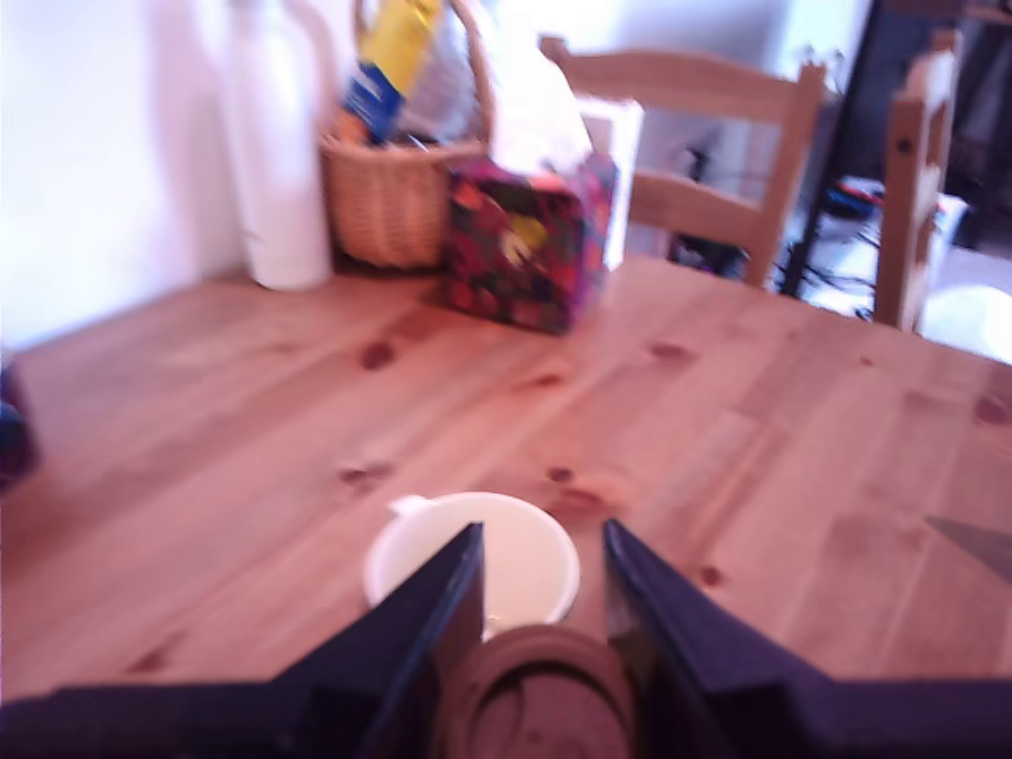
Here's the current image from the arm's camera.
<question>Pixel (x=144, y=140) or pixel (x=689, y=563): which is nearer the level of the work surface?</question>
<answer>pixel (x=689, y=563)</answer>
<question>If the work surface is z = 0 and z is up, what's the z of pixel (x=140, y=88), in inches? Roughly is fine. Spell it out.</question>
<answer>seven inches</answer>
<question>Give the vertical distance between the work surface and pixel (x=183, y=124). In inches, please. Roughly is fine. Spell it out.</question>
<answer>five inches</answer>
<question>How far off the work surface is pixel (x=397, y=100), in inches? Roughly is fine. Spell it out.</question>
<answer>six inches</answer>
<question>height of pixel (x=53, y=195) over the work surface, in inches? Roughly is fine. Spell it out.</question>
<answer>four inches</answer>
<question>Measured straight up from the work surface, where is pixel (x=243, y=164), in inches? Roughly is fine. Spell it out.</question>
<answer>four inches</answer>
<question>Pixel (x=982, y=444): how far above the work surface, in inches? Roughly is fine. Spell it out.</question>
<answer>zero inches</answer>
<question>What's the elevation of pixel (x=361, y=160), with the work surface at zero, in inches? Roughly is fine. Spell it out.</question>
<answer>four inches</answer>
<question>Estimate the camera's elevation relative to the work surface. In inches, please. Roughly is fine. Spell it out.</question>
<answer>twelve inches</answer>
